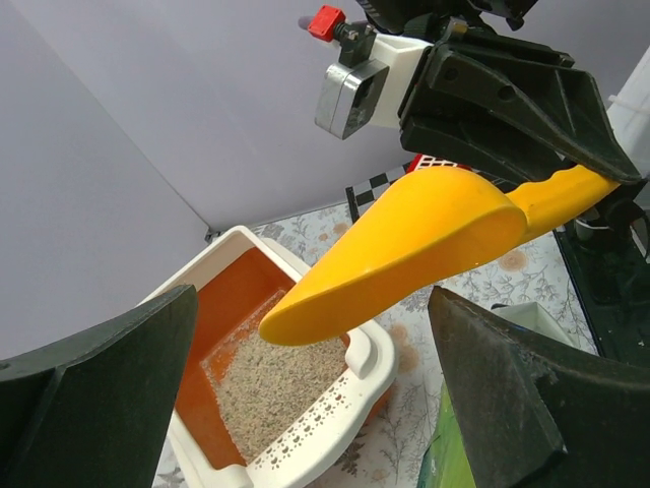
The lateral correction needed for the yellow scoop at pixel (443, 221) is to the right.
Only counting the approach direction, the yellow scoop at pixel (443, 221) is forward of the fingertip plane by 0.014 metres.
